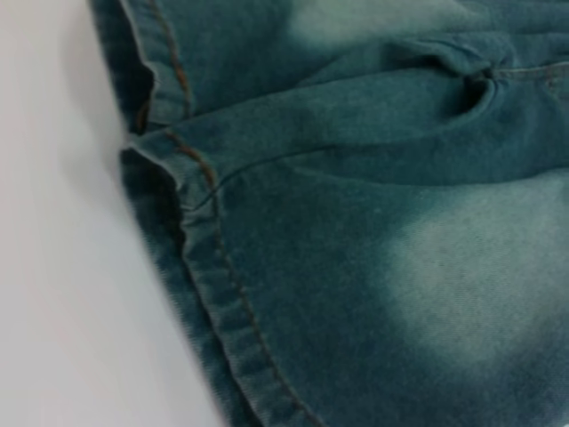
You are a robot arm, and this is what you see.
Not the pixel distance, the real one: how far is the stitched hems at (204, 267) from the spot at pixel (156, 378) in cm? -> 4.5 cm
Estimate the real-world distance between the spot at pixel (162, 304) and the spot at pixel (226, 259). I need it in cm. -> 3.2 cm
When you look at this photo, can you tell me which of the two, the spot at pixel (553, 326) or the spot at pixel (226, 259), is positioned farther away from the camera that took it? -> the spot at pixel (553, 326)
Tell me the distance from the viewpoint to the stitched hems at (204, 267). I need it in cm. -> 21.7 cm
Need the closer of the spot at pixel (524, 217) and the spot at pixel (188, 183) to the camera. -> the spot at pixel (188, 183)
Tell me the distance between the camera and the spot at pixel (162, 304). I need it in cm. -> 20.6 cm
